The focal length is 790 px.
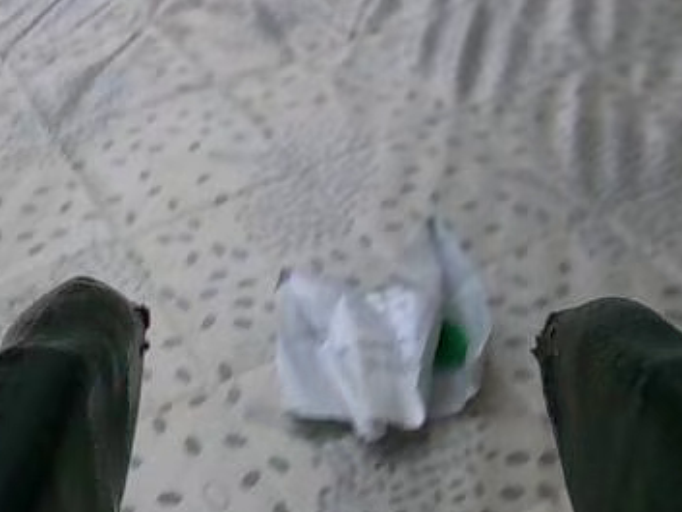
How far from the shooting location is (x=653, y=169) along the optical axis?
0.404 m

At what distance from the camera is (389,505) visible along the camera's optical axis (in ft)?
0.885

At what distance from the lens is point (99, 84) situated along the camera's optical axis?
467 mm

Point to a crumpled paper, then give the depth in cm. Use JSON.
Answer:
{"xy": [383, 341], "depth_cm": 29.7}

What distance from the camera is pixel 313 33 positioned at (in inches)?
19.75

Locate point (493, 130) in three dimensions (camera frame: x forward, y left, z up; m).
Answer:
(0.426, -0.082, 0.067)

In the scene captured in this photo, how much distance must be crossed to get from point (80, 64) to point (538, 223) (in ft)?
0.978

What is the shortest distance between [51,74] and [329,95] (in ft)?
0.578

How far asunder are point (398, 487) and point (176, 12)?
0.377 m

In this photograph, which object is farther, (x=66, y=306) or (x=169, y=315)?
(x=169, y=315)

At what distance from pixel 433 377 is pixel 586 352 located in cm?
19.8

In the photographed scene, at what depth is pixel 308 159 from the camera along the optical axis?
408 millimetres

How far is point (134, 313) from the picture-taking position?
0.320ft

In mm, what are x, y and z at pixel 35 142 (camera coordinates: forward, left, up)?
(425, 169, 63)

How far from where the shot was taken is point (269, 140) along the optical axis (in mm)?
421

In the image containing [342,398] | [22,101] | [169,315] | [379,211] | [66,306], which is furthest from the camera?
[22,101]

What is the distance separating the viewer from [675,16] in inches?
20.29

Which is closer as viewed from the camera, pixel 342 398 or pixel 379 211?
pixel 342 398
